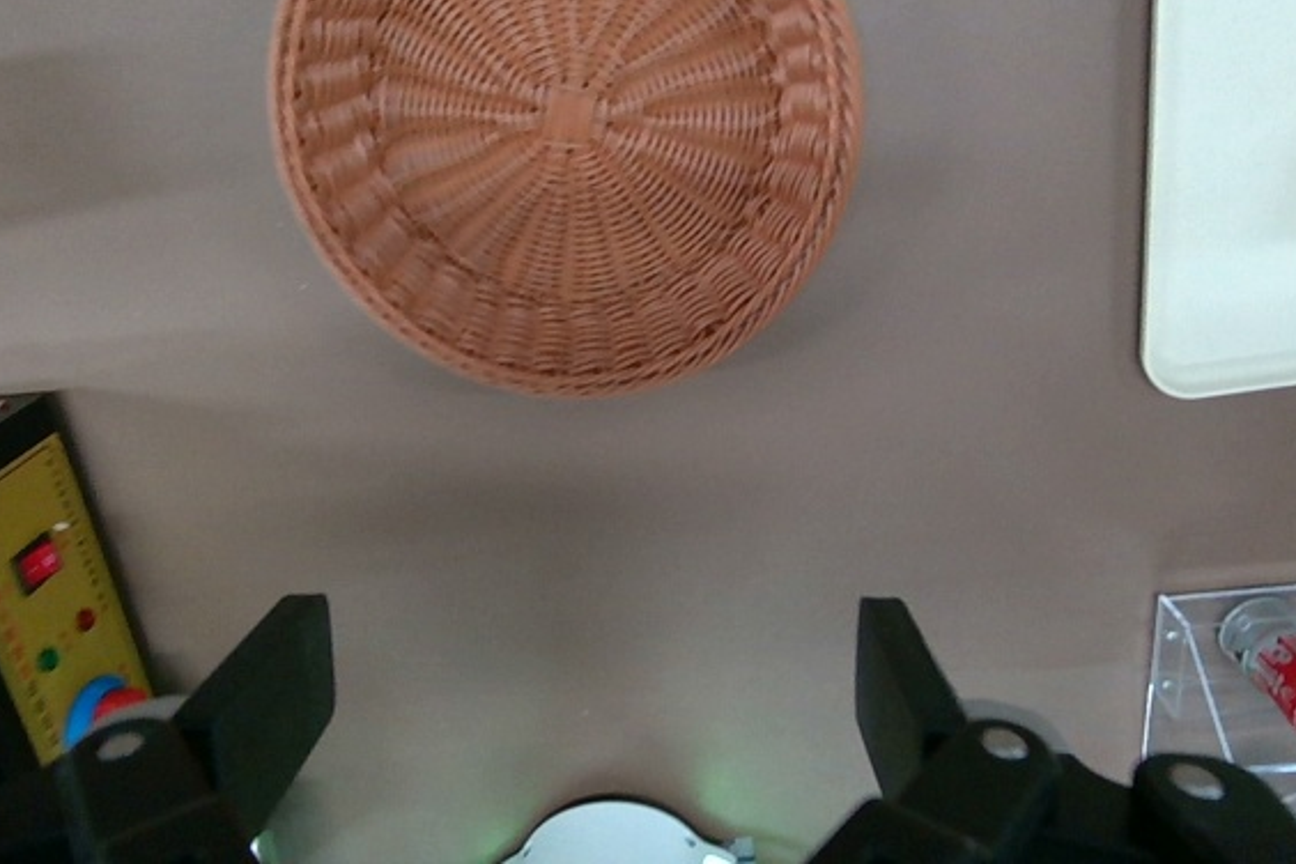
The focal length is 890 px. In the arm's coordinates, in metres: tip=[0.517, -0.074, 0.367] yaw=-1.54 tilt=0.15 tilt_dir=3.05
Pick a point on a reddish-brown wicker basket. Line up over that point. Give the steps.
Reddish-brown wicker basket: pixel (566, 65)
Where the gripper would land: (653, 221)
Error right in the picture ≈ -0.044 m
Error up in the picture ≈ 0.084 m
Picture right, in the arm's axes = (cos(yaw), sin(yaw)) = (cos(-1.54), sin(-1.54)) = (0.031, -1.000)
Picture up, in the arm's axes = (-sin(yaw), cos(yaw)) = (1.000, 0.031)
Move = error right × picture right + error up × picture up = -0.044 × (0.031, -1.000) + 0.084 × (1.000, 0.031) = (0.083, 0.047) m
New position = tip + move = (0.517, -0.074) + (0.083, 0.047) = (0.600, -0.027) m
Distance to move = √(0.083² + 0.047²) = 0.095 m
Lined up to begin with (within 0.02 m)? 0.095 ≥ 0.02, so no
